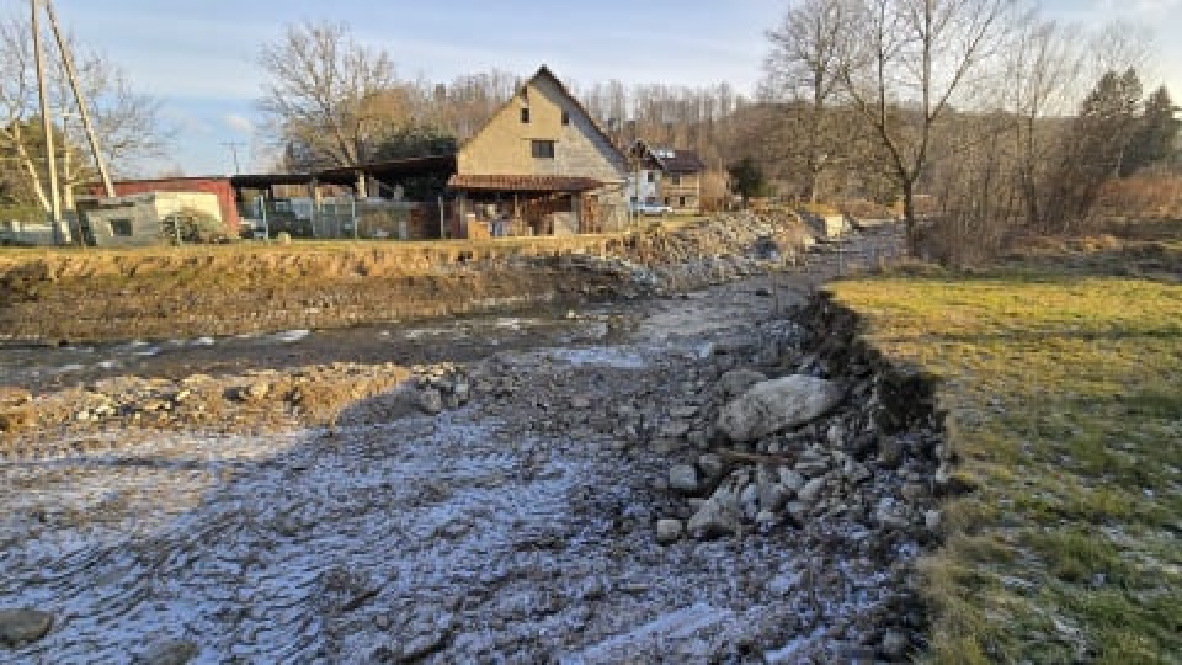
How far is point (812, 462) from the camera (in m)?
5.764
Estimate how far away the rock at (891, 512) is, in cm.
458.2
